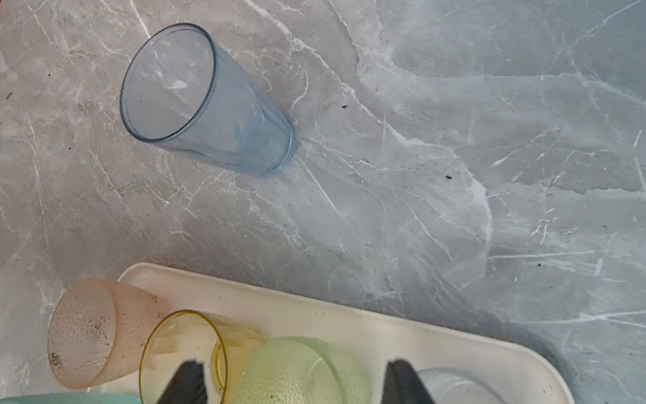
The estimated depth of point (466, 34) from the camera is 14.7 inches.
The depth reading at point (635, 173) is 12.3 inches.
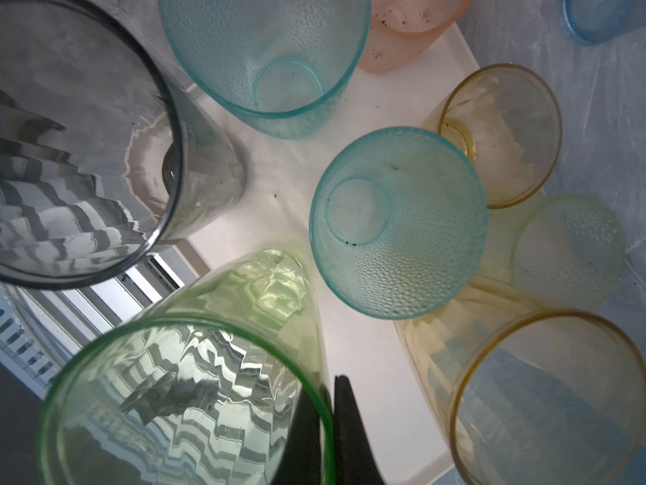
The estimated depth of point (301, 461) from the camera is 2.5 inches.
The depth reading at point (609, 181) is 9.3 inches.
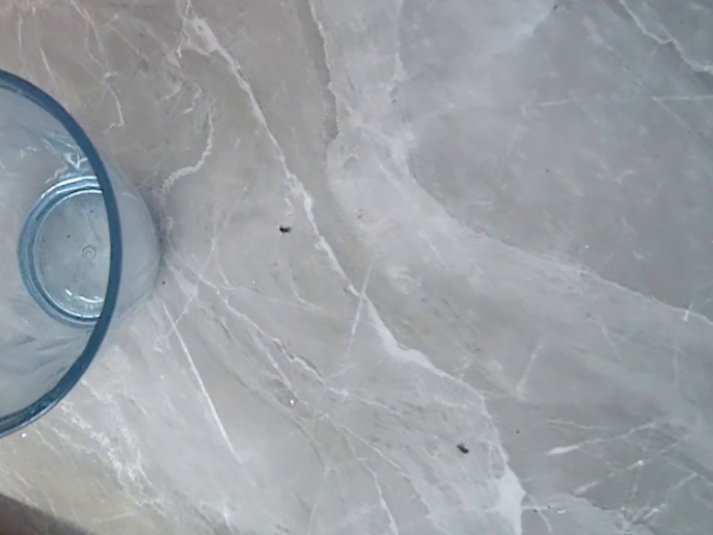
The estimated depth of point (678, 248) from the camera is 12.3 inches.
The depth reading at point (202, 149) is 11.3 inches.
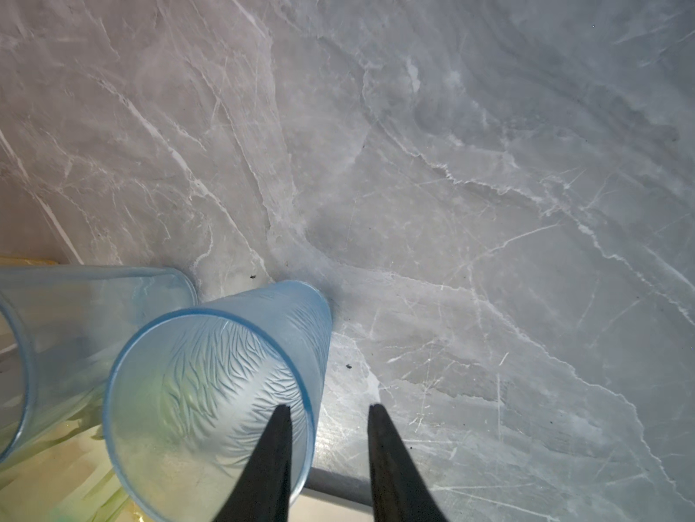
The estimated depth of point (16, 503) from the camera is 5.0 inches.
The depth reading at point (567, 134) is 8.9 inches.
